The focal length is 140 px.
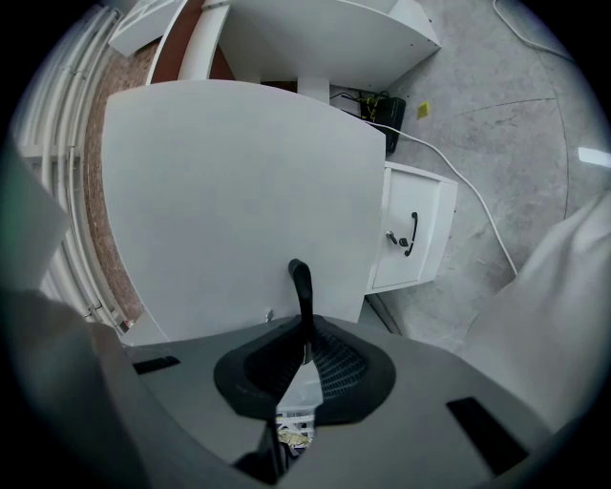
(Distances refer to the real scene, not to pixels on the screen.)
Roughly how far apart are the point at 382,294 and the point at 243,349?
0.847m

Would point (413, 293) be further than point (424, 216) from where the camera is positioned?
Yes

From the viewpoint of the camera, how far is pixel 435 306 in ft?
1.286

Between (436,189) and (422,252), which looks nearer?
(436,189)

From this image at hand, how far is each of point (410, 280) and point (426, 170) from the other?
37.9cm

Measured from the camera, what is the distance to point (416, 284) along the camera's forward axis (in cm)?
39.3

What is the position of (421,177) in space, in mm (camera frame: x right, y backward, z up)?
(268, -273, 167)

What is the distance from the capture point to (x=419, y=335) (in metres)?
0.453

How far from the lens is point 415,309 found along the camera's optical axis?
19.42 inches

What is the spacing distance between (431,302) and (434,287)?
6.4 centimetres

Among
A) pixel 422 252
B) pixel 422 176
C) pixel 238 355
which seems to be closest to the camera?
pixel 238 355

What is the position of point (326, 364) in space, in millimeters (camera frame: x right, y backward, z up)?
(11, -81, -79)

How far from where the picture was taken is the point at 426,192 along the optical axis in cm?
28.8

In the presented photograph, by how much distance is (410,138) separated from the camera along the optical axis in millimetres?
407

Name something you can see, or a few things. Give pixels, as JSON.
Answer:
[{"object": "white cable", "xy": [477, 193]}]

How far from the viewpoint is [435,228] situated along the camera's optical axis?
32.8 cm

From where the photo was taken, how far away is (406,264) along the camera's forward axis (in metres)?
0.358

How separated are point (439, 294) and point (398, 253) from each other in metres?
0.260
